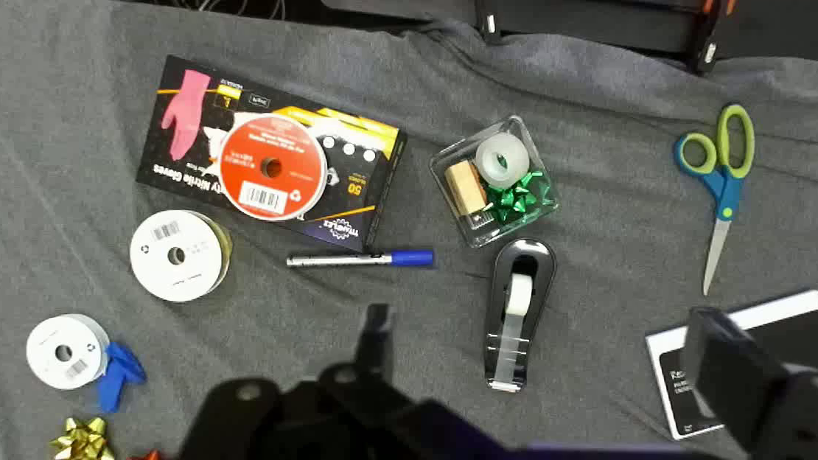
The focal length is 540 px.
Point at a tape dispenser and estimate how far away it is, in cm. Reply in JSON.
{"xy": [524, 267], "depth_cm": 57.7}
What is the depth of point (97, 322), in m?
0.624
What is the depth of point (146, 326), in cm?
62.4
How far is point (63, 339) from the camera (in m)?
0.610
